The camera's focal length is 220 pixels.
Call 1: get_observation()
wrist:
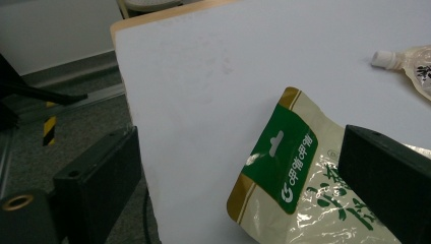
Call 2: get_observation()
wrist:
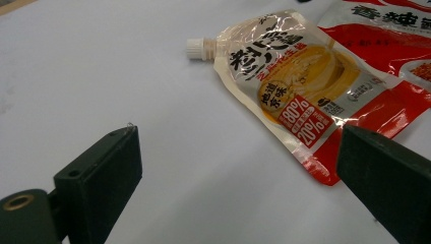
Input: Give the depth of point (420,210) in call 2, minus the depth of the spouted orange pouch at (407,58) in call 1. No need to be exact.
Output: -18cm.
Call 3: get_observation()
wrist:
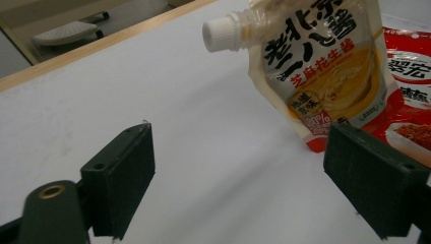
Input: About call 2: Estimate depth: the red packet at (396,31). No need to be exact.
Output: 18cm.
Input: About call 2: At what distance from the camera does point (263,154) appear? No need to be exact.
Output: 15cm.
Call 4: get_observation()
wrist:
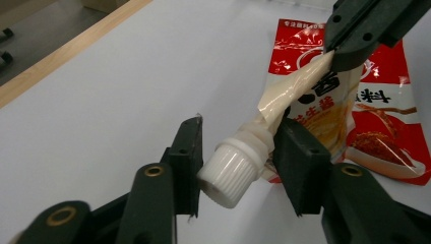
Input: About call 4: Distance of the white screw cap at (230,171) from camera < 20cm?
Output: Yes.
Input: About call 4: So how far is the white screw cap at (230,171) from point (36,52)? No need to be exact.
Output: 188cm.
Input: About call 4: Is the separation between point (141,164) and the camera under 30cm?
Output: Yes.
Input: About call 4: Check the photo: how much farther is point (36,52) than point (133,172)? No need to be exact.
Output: 123cm.
